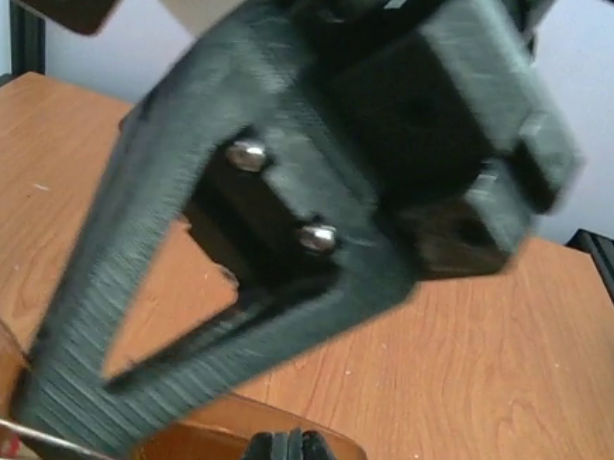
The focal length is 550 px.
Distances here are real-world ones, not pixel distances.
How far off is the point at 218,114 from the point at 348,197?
0.03 m

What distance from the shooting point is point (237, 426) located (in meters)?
0.11

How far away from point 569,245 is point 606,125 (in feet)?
0.51

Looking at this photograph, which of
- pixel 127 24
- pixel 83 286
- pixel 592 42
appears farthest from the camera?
pixel 127 24

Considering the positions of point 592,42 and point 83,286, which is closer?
point 83,286

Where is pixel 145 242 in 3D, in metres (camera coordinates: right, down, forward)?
(-0.028, 0.002, 0.094)

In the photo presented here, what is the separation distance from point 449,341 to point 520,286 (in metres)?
0.14

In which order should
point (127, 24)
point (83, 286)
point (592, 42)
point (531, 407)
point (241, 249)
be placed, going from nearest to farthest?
point (83, 286), point (241, 249), point (531, 407), point (592, 42), point (127, 24)

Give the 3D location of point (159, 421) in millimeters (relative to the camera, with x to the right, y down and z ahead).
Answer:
(-26, 34, 95)

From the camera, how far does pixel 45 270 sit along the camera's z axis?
15.59 inches

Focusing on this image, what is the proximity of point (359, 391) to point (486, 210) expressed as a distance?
0.32m

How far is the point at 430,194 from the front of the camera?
10.5cm

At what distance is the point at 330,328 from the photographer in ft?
0.36

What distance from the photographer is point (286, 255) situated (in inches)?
4.63

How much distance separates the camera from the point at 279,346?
105mm

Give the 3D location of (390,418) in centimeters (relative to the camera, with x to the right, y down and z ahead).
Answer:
(5.8, 13.2, 37.9)

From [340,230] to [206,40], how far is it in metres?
0.04

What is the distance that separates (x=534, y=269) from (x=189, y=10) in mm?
552

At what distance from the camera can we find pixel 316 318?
108mm

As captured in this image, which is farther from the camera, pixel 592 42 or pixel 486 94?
pixel 592 42

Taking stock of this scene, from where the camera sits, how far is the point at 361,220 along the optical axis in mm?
112

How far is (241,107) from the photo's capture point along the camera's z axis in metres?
0.10
